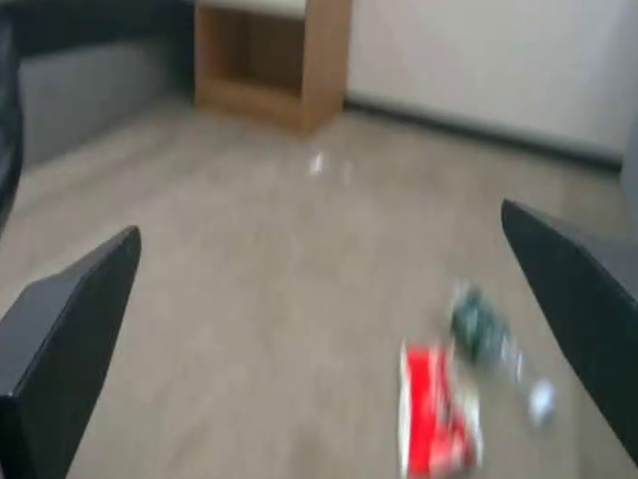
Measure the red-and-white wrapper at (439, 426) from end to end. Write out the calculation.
True size ≈ 15.5 cm
Endpoints: (436, 346), (442, 478)
Apparent size = √((442 − 436)² + (478 − 346)²) = 132 px
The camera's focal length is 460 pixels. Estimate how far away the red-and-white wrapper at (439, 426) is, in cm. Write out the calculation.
Depth = focal length × true size ÷ apparent size = 460 × 15.5 ÷ 132 = 54.0 cm
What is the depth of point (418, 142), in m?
1.381
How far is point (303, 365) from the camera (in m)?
0.620
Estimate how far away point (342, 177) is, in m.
1.141
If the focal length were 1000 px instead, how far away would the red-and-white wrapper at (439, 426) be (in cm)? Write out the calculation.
Depth = focal length × true size ÷ apparent size = 1000 × 15.5 ÷ 132 = 117.4 cm
